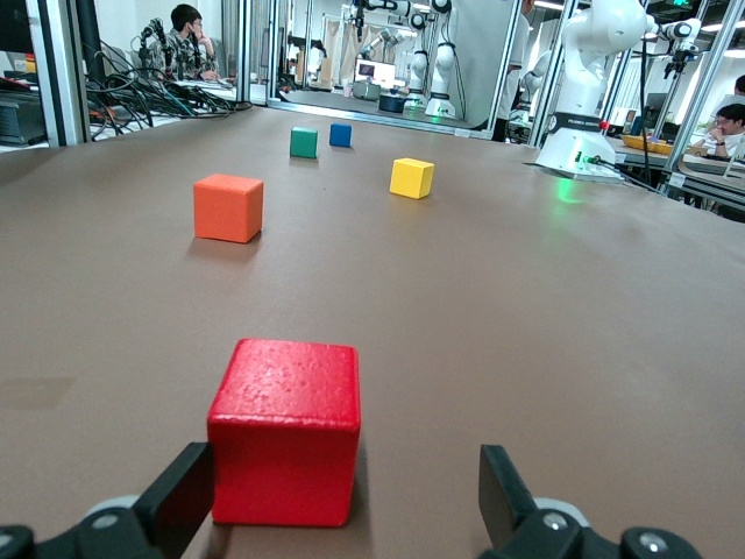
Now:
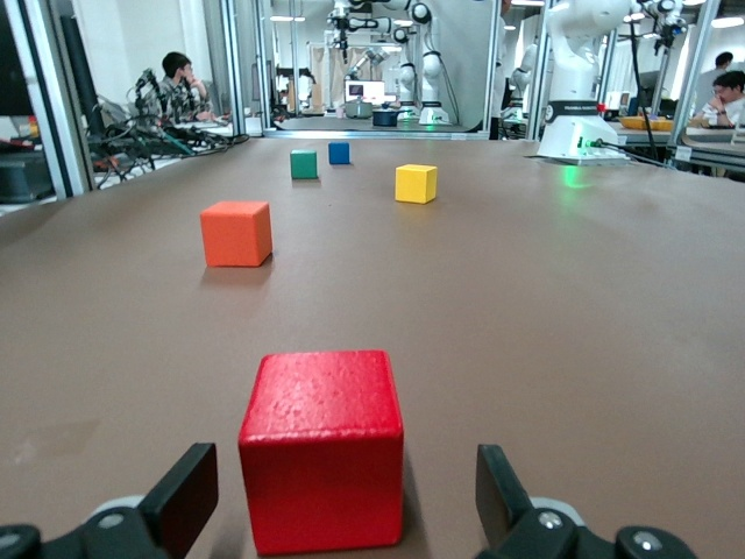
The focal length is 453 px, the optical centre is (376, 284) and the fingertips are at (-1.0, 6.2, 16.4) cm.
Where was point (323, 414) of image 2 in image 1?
[288, 402]
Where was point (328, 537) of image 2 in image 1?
[280, 514]
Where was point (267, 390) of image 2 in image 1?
[239, 373]
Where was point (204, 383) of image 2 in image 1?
[180, 355]
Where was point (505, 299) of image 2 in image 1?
[480, 307]
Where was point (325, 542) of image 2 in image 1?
[277, 518]
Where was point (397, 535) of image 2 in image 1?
[343, 518]
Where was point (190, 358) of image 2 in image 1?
[169, 328]
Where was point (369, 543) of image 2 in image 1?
[317, 523]
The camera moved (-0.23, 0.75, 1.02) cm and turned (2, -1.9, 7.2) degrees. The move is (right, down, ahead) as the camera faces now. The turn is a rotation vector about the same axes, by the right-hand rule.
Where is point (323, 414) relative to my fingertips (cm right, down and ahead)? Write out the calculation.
Same point in image 1: (288, 402)
Lens distortion: small
Without the rotation = (288, 402) rotated by (-2, 1.9, -7.2) degrees = (319, 428)
Parallax in y = 428 - 414 = 14 px
Pixels from centre = 428 - 284 = 144 px
Depth = (focal length * move down - pixels from centre * move ahead) / parallax = (453 * 0.75 - 144 * 1.02) / 14 = (339.75 - 146.88) / 14 = 192.87 / 14 = 13.8 cm
Right of the camera = (x - centre x) * depth / focal length = (323 - 376) * 13.8 / 453 = -1.6 cm
Down from the camera = (y - centre y) * depth / focal length = (414 - 284) * 13.8 / 453 = 4.0 cm
From the fingertips = (right, down, depth) - fingertips = (-1.6, 4.0, 13.8) - (-1.0, 6.2, 16.4) = (-0.6, -2.2, -2.6) cm
Between the fingers? no
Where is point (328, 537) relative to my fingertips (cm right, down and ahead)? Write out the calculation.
Same point in image 1: (280, 514)
Lens distortion: small
Without the rotation = (280, 514) rotated by (-2, 1.9, -7.2) degrees = (325, 542)
Parallax in y = 542 - 537 = 5 px, too small to triangulate
Estimated depth ≈ 14.4 cm
Right of the camera = (x - centre x) * depth / focal length = (328 - 376) * 14.4 / 453 = -1.5 cm
Down from the camera = (y - centre y) * depth / focal length = (537 - 284) * 14.4 / 453 = 8.0 cm
From the fingertips = (right, down, depth) - fingertips = (-1.5, 8.0, 14.4) - (-1.0, 6.2, 16.4) = (-0.5, 1.8, -2.0) cm
Between the fingers? maybe
